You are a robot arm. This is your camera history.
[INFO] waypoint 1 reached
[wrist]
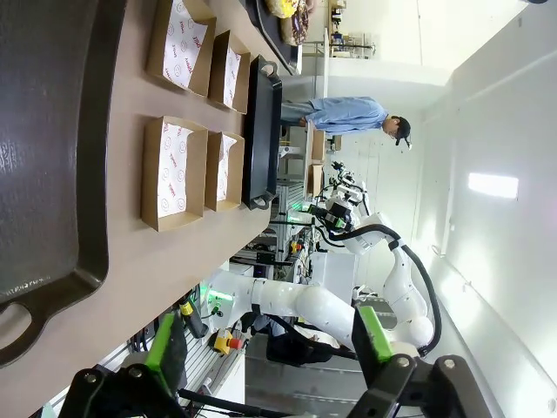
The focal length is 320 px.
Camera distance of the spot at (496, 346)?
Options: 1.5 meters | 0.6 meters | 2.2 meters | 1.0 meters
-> 2.2 meters
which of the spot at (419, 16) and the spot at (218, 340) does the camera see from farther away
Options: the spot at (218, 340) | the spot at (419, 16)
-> the spot at (419, 16)
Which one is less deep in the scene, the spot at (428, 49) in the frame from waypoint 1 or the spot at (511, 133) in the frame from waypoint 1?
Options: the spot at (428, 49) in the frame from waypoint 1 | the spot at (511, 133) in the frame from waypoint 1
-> the spot at (511, 133) in the frame from waypoint 1
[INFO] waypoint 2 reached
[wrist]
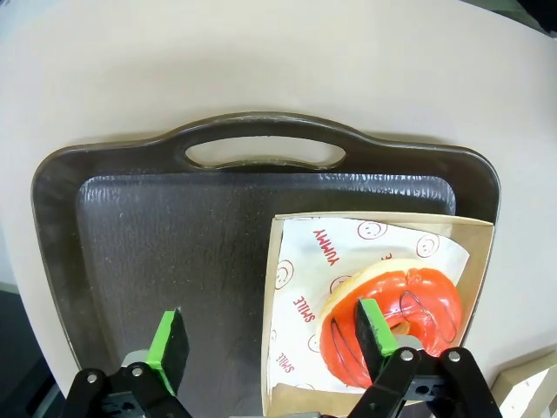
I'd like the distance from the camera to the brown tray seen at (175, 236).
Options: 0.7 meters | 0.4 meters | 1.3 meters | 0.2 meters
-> 0.2 meters
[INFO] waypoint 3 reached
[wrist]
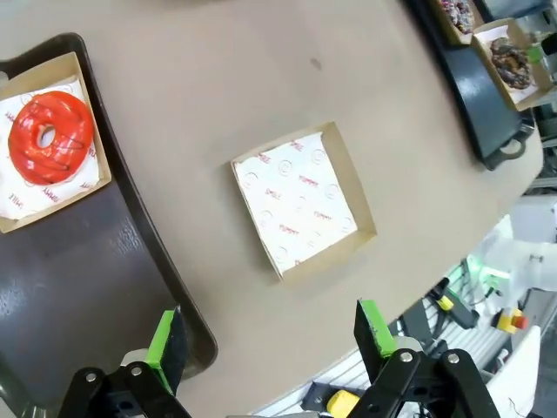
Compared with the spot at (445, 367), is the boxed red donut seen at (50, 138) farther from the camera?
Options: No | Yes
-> Yes
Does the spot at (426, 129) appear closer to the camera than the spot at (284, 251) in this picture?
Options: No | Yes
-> No
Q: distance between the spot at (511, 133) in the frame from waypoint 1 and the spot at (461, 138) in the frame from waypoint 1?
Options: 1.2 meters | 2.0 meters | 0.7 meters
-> 1.2 meters
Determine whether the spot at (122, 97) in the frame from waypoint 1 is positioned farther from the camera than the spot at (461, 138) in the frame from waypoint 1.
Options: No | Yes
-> No
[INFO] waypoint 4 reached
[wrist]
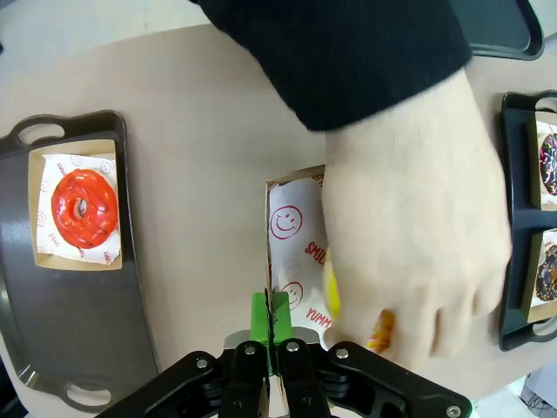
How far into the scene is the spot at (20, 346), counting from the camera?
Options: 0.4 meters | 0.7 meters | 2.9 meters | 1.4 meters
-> 0.4 meters
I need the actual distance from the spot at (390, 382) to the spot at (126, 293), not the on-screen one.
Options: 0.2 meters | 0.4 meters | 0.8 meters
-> 0.4 meters
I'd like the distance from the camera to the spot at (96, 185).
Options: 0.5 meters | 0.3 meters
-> 0.3 meters
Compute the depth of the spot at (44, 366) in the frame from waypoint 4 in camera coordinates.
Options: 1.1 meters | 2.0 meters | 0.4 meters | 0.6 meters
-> 0.4 meters
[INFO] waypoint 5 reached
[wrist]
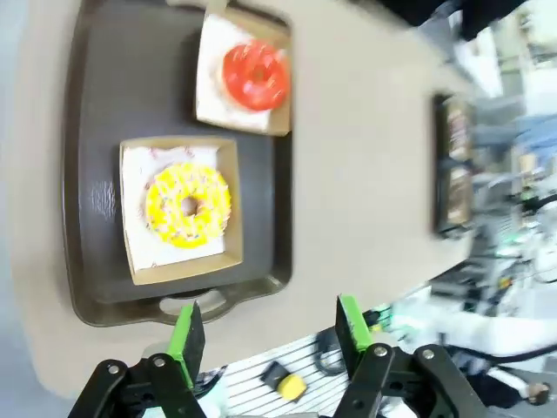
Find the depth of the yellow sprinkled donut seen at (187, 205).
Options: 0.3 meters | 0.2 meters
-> 0.3 meters
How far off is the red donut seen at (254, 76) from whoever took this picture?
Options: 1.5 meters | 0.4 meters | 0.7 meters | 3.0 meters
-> 0.4 meters
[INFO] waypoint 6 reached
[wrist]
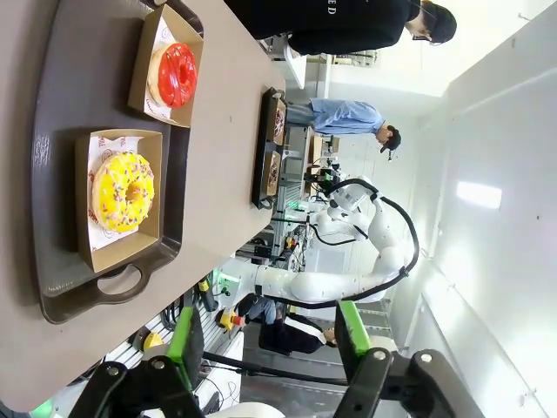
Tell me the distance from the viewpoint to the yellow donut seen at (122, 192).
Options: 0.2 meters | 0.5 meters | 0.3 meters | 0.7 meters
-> 0.3 meters
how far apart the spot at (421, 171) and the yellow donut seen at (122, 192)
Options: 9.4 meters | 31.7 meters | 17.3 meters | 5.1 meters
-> 5.1 meters
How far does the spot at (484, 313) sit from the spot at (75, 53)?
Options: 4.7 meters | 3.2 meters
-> 3.2 meters
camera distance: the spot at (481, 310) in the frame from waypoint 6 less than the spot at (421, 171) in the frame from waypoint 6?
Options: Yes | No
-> Yes
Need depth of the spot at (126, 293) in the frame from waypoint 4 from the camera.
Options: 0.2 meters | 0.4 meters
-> 0.4 meters
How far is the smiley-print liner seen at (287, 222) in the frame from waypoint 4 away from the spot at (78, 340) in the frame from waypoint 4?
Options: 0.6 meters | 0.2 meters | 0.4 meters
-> 0.4 meters
